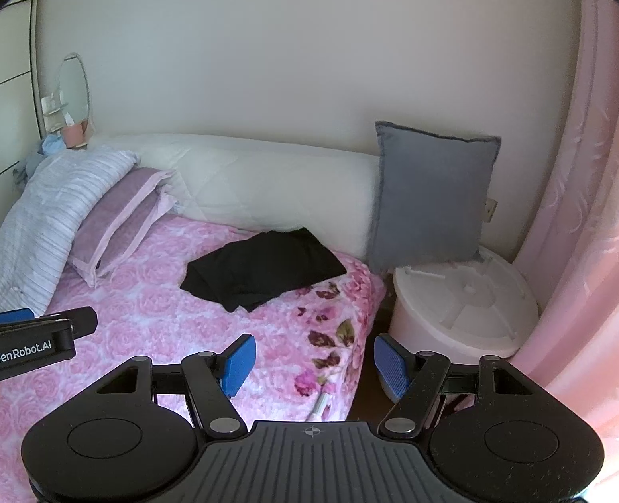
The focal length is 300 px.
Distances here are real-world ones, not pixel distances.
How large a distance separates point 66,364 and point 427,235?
1028 millimetres

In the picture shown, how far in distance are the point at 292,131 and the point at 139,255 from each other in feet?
2.063

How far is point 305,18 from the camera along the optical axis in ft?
2.156

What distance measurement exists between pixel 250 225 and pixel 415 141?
1.862 feet

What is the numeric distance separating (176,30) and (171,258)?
81.8cm

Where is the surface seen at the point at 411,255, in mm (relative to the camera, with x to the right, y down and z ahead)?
(272, 8, 763)

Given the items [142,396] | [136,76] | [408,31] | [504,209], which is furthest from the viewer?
[136,76]

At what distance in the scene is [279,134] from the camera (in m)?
0.912

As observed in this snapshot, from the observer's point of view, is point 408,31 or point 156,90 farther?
point 156,90

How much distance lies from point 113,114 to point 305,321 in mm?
1295

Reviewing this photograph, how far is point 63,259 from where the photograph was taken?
0.641m

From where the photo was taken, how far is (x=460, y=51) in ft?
1.864

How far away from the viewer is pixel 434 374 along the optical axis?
0.077 m

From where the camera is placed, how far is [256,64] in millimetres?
787

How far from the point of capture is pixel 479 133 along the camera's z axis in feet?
2.205

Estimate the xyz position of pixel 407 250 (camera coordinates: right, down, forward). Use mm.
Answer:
(259, -5, 760)

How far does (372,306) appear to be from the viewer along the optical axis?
2.730 feet

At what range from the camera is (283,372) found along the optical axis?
1.934ft

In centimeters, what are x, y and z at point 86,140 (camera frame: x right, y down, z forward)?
(-122.5, -63.2, 122.3)

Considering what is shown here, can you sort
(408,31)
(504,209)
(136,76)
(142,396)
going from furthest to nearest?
1. (136,76)
2. (504,209)
3. (408,31)
4. (142,396)

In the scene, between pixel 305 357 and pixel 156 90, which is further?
pixel 156 90

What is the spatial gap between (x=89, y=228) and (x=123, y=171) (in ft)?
0.740

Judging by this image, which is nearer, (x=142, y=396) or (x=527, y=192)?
(x=142, y=396)
